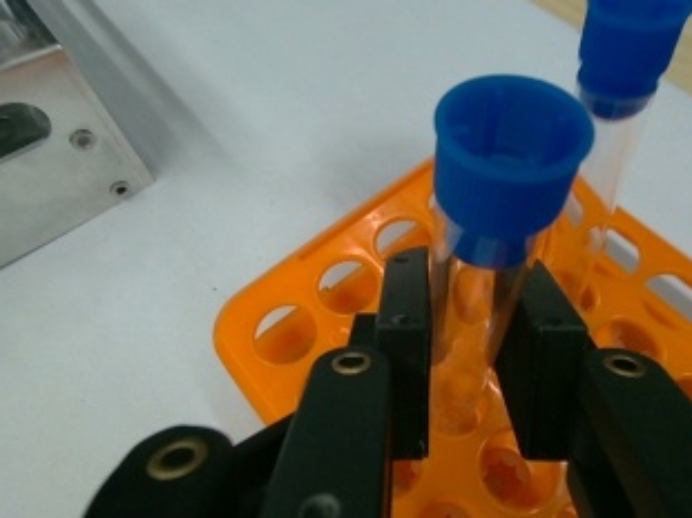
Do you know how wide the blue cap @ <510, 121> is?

The real-world width of the blue cap @ <510, 121> is close to 0.013 m.

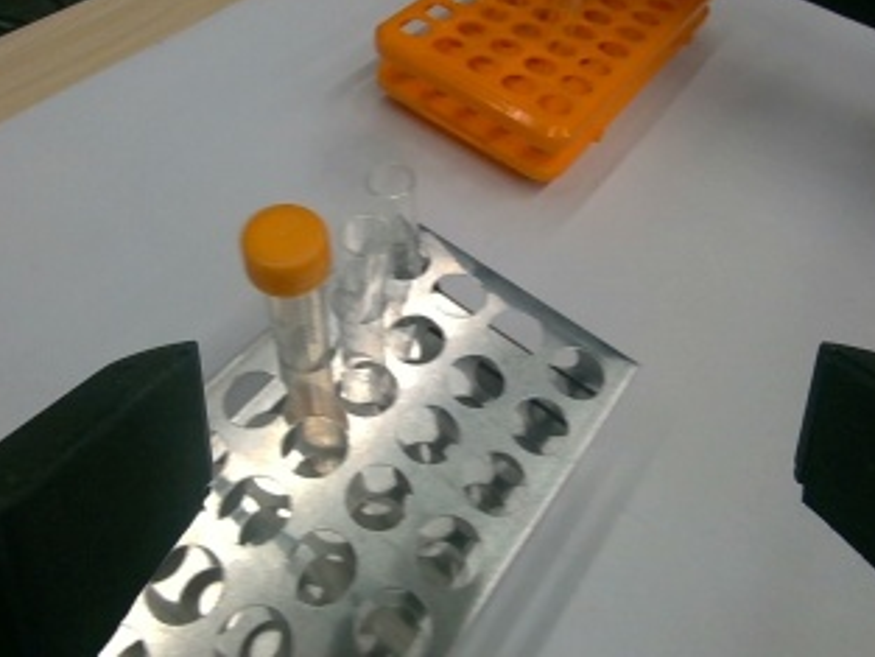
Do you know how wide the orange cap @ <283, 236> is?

The real-world width of the orange cap @ <283, 236> is close to 0.020 m.

